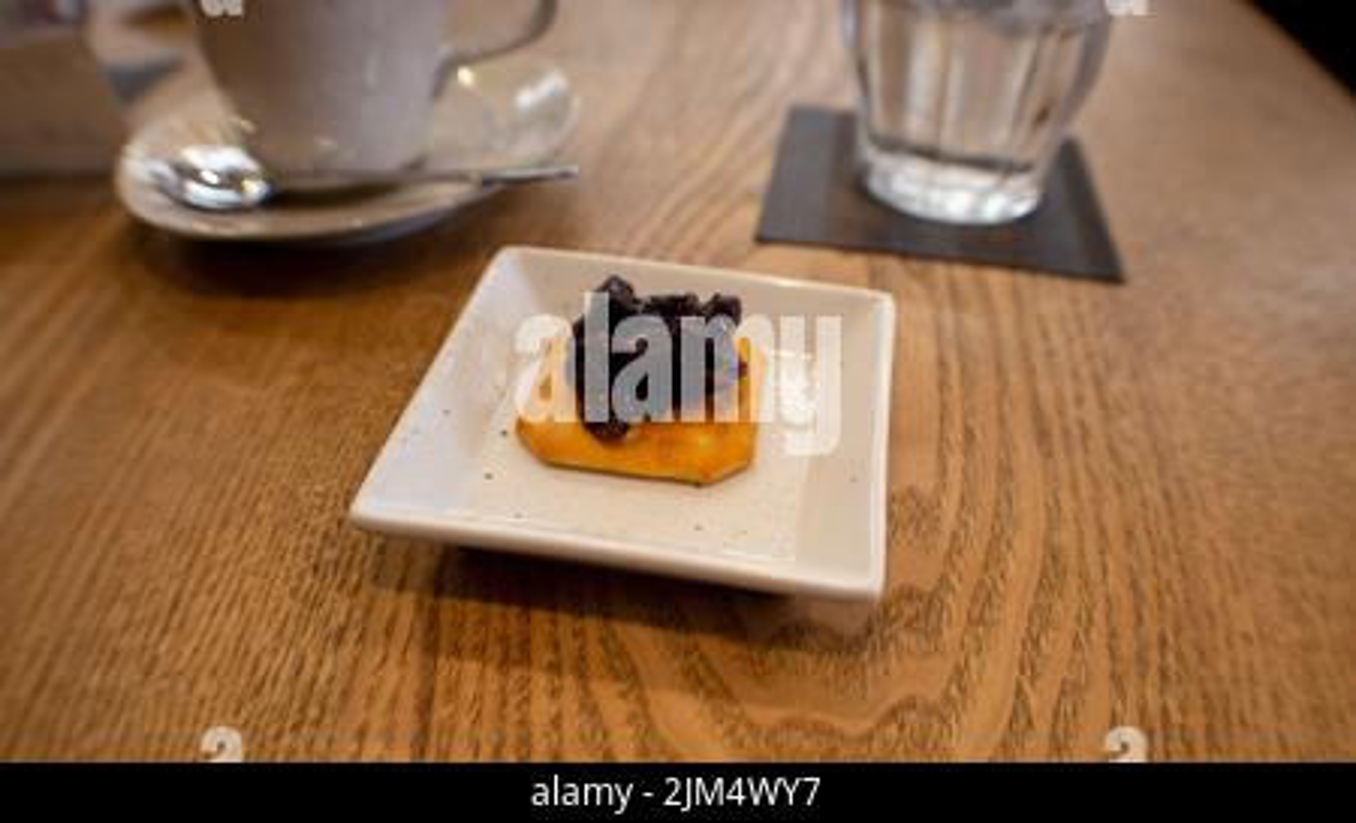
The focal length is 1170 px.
**Please tell me how long the metal spoon is. Answer in centimetres. Return JSON.**
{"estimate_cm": 12}

**From this photo, how wide is the dessert pastry? Answer in centimetres. Return JSON.**
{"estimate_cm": 5}

**Determine the length of the golden brown pastry base. Answer in centimetres. Return JSON.**
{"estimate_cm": 5}

**Give the depth of the dessert pastry relative to the camera. Answer in centimetres. Return JSON.**
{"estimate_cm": 24}

